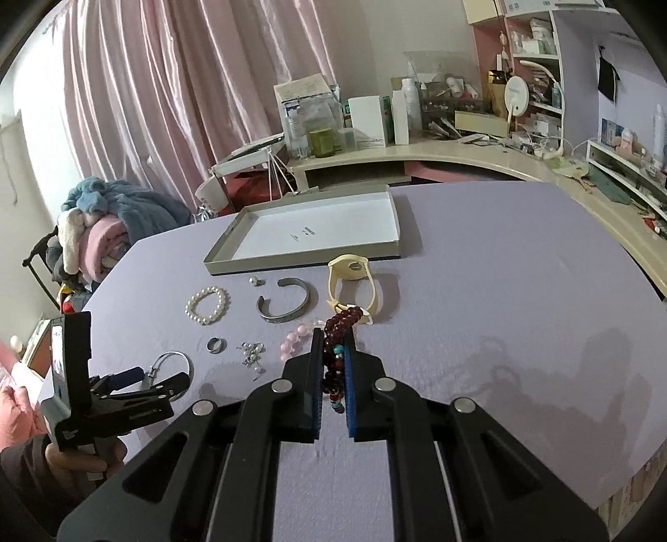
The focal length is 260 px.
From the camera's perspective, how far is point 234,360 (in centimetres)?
25.1

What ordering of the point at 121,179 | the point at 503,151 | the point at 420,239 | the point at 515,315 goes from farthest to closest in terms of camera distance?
1. the point at 121,179
2. the point at 503,151
3. the point at 420,239
4. the point at 515,315

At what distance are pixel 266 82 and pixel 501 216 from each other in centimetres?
107.2

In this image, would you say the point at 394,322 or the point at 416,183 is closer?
the point at 394,322

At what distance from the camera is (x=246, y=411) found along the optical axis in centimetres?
5.9

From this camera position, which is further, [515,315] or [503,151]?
[503,151]

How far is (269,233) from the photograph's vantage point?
446mm

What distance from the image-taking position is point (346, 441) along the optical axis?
170mm

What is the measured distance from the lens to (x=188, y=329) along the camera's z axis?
301 mm

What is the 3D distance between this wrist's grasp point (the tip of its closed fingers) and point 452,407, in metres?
0.077

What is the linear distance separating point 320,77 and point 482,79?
2.448 ft

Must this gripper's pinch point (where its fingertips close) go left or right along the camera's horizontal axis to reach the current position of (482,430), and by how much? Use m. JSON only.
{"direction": "right", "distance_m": 0.037}

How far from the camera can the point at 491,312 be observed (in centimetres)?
23.1

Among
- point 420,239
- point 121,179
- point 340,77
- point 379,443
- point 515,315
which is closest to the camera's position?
point 379,443

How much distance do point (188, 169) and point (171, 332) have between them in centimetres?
106.9

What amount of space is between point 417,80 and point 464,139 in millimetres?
319

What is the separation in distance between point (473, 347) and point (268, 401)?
0.689 ft

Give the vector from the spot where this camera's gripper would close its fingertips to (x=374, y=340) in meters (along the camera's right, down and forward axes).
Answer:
(0.040, 0.030, 0.112)

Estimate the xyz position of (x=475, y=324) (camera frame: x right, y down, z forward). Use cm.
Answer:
(14.2, 5.4, 22.5)

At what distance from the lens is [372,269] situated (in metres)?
0.320

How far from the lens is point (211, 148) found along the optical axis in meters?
1.004

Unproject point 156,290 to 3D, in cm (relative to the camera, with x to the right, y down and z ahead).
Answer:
(-32.4, 3.6, 39.1)

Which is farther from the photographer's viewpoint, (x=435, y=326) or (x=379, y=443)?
(x=435, y=326)

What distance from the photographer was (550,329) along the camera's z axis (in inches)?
7.55

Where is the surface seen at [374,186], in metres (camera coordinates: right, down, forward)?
(0.076, -0.155, 0.451)

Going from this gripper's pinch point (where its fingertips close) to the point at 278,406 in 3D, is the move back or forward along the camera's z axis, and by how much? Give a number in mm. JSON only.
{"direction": "back", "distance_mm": 64}

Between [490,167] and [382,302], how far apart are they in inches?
23.34
